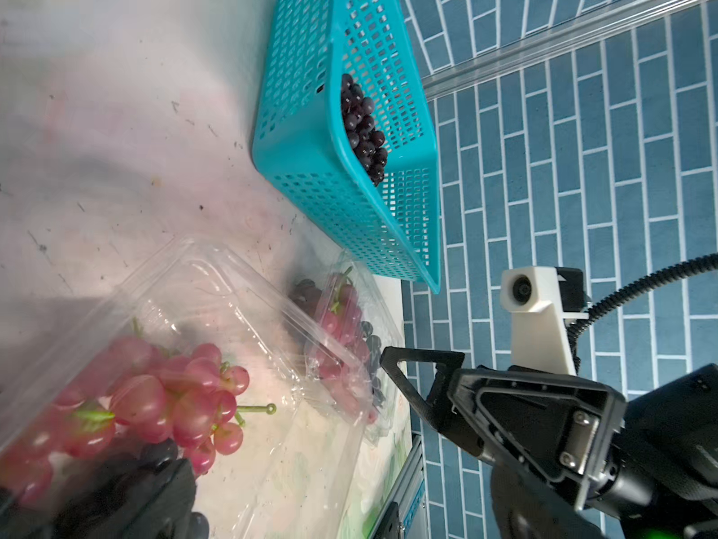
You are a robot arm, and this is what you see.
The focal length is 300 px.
Question: Which has the larger depth value, point column 199, row 35 or point column 432, row 259?
Answer: Point column 432, row 259

Question: Given point column 16, row 226 and point column 588, row 272, return the one closer to the camera.
Answer: Point column 16, row 226

Question: Length of the straight line joining point column 231, row 281 and point column 27, row 316?
Answer: 11.8 centimetres

